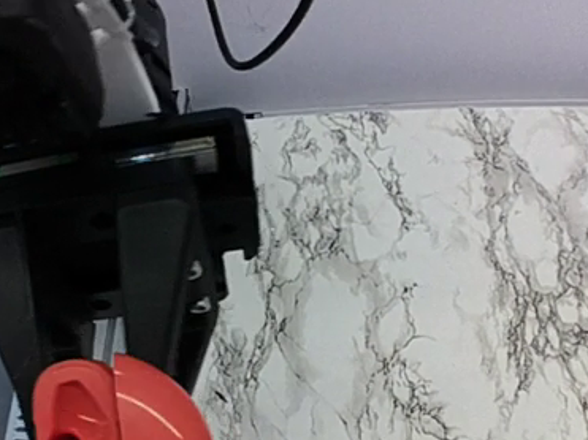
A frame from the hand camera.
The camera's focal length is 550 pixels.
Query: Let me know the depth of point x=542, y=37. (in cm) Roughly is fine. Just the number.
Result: 64
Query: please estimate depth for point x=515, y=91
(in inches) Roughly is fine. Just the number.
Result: 28
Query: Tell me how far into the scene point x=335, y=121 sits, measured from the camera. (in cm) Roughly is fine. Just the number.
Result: 63
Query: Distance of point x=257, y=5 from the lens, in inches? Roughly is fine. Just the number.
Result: 23
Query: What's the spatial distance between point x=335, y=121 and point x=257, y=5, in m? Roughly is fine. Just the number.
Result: 0.16
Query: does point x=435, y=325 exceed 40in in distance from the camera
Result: No
